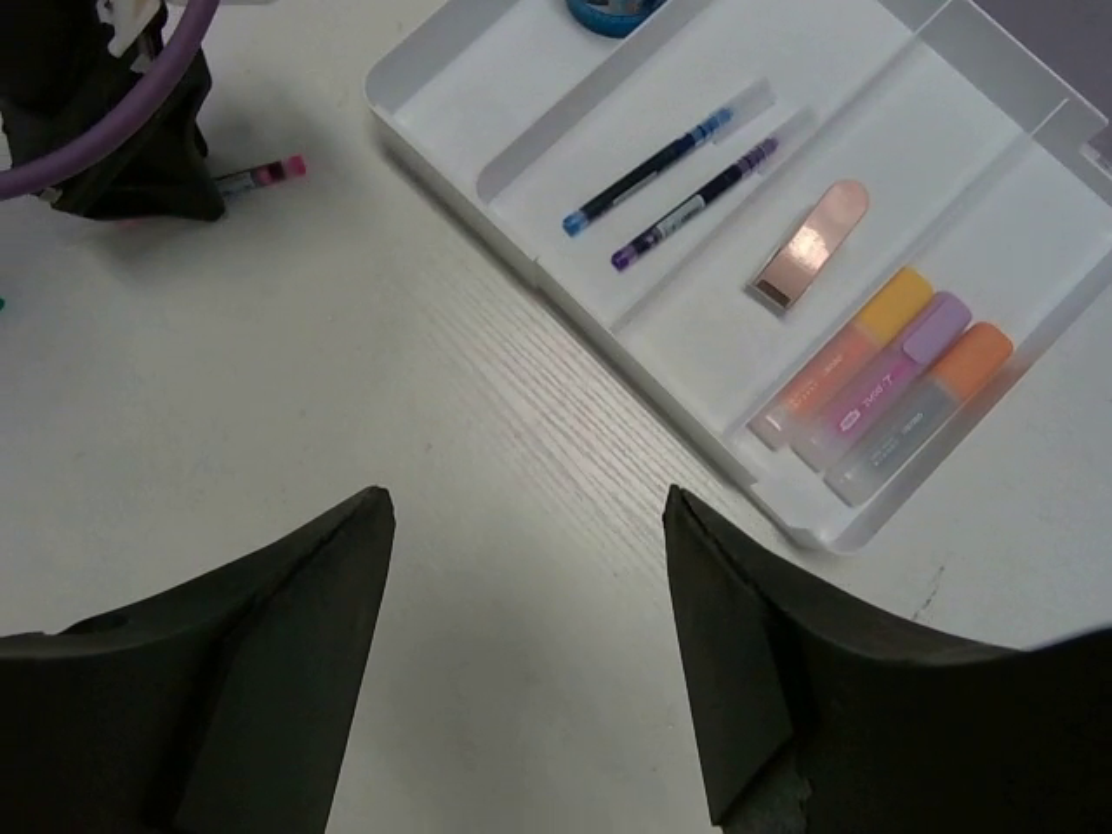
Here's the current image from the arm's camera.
* **blue pen in frame:** Y
* **pixel of the purple pen:** 695,204
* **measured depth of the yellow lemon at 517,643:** Yellow lemon not visible
* **white divided tray visible:** Y
